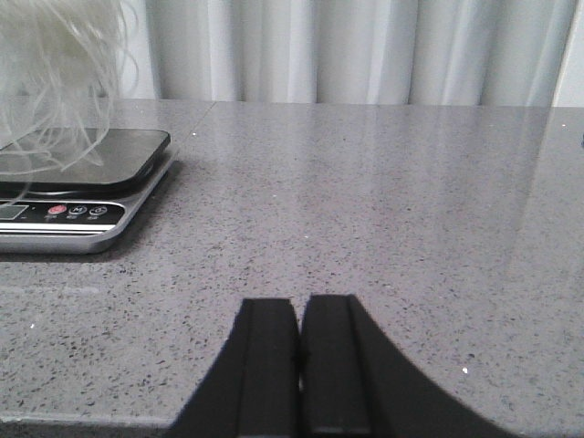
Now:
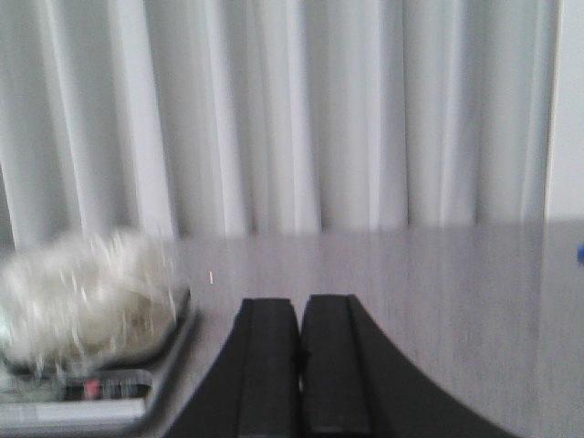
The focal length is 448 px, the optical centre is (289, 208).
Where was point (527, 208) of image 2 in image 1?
[536, 92]
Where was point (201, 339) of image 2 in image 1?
[179, 185]
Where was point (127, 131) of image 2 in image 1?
out of view
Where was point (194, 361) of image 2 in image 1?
[171, 202]
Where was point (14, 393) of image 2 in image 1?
out of view
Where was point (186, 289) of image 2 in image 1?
[165, 134]
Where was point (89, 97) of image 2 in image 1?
out of view
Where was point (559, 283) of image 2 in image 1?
[561, 157]
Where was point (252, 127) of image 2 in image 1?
out of view
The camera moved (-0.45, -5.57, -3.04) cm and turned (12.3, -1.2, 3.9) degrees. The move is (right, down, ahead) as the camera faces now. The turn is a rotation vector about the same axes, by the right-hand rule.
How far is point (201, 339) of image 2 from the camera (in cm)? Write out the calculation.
Match in image 1: (179, 185)
Lens distortion: small
With the camera's turn undone = (179, 185) rotated by (-12.3, 1.2, -3.9) degrees = (189, 289)
Disparity in y = 289 − 339 = -50 px
Pixels from centre = 289 − 208 = 81 px
Depth = (focal length × move down − pixels from centre × move ahead) / disparity = (448 × (-5.57) − 81 × (-3.04)) / (-50) = (-2495.36 − (-246.24)) / (-50) = -2249.12 / (-50) = 45.0 cm
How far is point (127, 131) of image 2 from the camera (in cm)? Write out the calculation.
Match in image 1: out of view, so can't triangulate
Depth by eye ≈ 79.4 cm
